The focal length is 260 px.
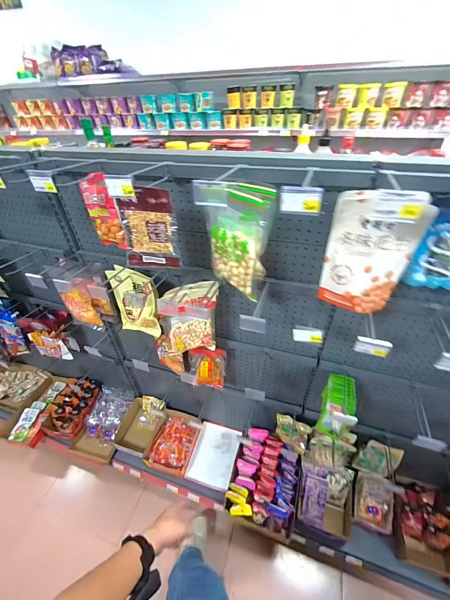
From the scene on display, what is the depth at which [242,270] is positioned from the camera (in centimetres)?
62.9

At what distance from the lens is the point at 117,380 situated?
1556mm

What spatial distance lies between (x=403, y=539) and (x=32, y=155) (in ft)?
6.268

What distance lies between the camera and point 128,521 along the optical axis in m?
1.337

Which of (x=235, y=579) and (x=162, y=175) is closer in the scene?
(x=162, y=175)

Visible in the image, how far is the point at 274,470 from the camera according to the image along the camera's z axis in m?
1.234

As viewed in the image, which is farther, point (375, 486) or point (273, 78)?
point (273, 78)

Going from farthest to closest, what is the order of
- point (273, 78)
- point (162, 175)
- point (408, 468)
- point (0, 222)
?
point (273, 78) > point (408, 468) > point (0, 222) > point (162, 175)

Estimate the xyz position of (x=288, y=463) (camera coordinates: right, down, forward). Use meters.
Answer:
(0.299, 0.774, 1.233)

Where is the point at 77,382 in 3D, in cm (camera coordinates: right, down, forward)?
(-85.0, 47.5, 150.1)

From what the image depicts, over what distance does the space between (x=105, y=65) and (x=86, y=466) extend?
2600 mm

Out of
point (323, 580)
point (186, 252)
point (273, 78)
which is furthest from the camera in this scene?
point (273, 78)

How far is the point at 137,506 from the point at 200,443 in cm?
45.2

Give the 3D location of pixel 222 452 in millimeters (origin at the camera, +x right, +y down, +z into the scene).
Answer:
(-15, 803, 1372)

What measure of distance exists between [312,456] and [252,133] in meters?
1.960

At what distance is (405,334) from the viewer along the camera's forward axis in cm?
74.9

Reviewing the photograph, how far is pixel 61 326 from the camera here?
45.91 inches

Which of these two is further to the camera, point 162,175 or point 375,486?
point 375,486

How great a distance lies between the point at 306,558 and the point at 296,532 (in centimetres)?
19.2

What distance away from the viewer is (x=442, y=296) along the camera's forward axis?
662mm

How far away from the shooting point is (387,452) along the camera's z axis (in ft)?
3.168

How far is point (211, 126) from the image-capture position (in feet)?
6.069

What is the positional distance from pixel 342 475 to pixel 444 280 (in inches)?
41.28
